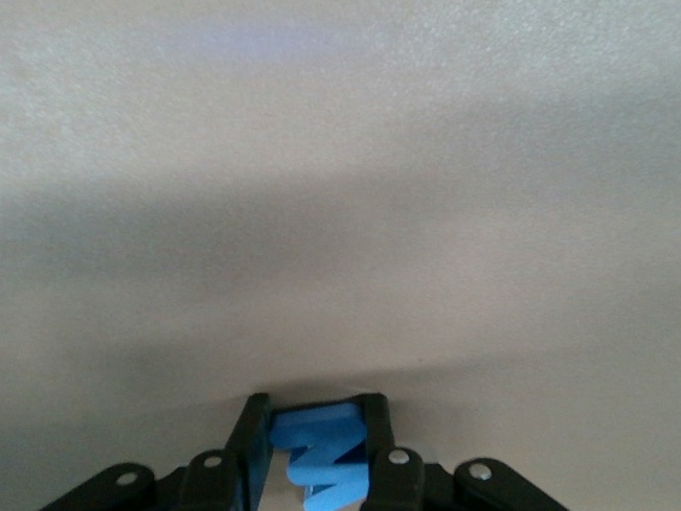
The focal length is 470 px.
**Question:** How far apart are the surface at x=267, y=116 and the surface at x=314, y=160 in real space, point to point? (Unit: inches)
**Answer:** 0.7 in

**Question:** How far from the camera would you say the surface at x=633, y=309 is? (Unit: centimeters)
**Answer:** 14.4 cm

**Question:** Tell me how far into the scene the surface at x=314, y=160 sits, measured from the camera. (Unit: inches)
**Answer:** 5.3 in

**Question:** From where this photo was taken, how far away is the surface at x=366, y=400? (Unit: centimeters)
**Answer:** 15.1 cm

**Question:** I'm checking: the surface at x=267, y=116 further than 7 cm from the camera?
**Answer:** yes

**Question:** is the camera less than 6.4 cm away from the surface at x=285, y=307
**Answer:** no

